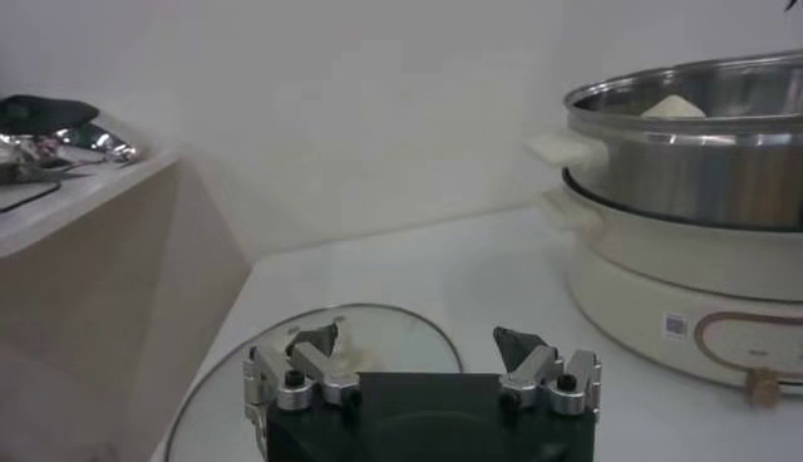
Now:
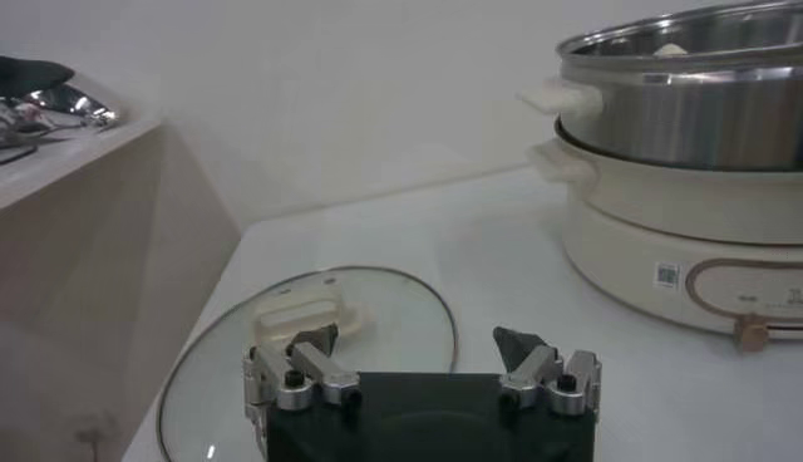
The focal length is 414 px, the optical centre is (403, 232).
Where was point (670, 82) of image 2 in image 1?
[673, 142]
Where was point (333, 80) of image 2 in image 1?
[345, 120]
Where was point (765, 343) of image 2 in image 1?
[778, 398]
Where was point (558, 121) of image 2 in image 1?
[566, 169]
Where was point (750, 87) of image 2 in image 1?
[752, 151]
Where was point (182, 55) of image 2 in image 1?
[201, 95]
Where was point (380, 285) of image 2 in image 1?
[388, 325]
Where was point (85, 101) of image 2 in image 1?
[107, 137]
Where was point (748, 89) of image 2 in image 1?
[749, 153]
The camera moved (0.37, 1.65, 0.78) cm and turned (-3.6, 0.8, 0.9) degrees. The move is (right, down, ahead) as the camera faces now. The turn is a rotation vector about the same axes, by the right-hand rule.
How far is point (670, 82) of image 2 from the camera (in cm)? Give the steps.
Same point in image 1: (673, 142)
Lens distortion: small
With the camera's turn undone = (673, 142) rotated by (3.6, -0.8, -0.9) degrees = (667, 111)
Parallax in y = 111 - 82 = 29 px
Pixels from centre = 111 - 232 = -121 px
Depth = (focal length * move down - pixels from centre * move ahead) / parallax = (414 * 1.65 - (-121) * 0.78) / 29 = (683.1 - (-94.38)) / 29 = 777.48 / 29 = 26.8 cm
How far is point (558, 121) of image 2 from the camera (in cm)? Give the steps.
Same point in image 1: (566, 169)
Lens distortion: small
With the camera's turn undone = (566, 169) rotated by (3.6, -0.8, -0.9) degrees = (560, 140)
Parallax in y = 140 - 121 = 19 px
Pixels from centre = 140 - 232 = -92 px
Depth = (focal length * move down - pixels from centre * move ahead) / parallax = (414 * 1.65 - (-92) * 0.78) / 19 = (683.1 - (-71.76)) / 19 = 754.86 / 19 = 39.7 cm
